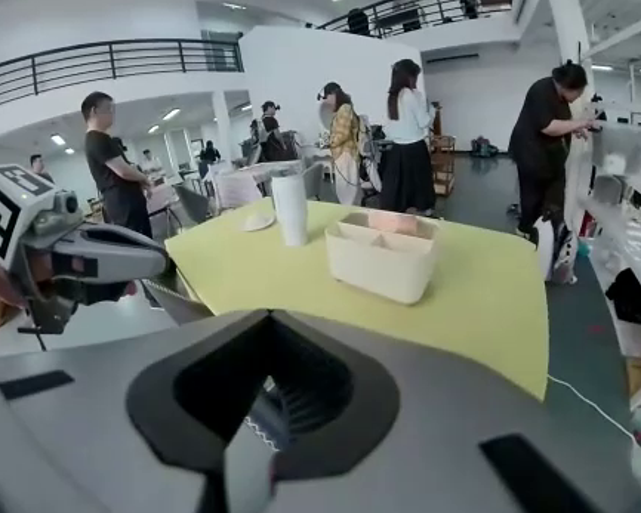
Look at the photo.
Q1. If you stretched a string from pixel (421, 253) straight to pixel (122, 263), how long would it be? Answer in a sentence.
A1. Measured in 3D, the distance from pixel (421, 253) to pixel (122, 263) is 0.41 m.

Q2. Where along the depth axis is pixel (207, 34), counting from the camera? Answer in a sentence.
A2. The distance from the camera to pixel (207, 34) comes out to 3.75 m.

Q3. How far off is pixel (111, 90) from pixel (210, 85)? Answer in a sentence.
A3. The estimated distance from pixel (111, 90) to pixel (210, 85) is 2.18 m.

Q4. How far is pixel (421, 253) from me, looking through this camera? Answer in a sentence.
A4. The distance between the lens and pixel (421, 253) is 0.38 m.

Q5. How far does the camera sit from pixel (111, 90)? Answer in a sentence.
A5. Pixel (111, 90) sits 2.08 m from the camera.

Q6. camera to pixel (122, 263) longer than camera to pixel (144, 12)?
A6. No

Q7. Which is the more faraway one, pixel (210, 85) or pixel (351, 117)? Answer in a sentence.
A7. Given pixel (210, 85) and pixel (351, 117), the farther one from the lens is pixel (210, 85).

